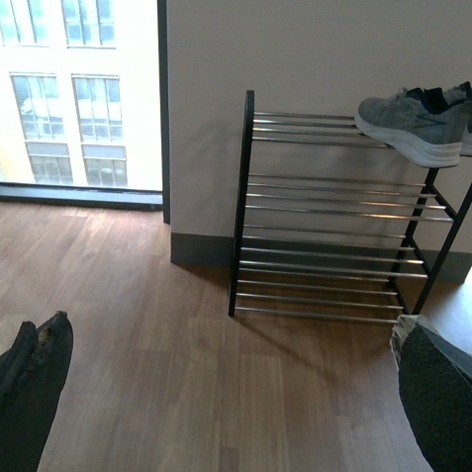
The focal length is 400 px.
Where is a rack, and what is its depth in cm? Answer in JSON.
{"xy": [333, 286], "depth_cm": 109.8}
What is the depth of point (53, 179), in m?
1.591
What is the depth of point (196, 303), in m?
1.038
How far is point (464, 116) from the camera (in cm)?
58.0
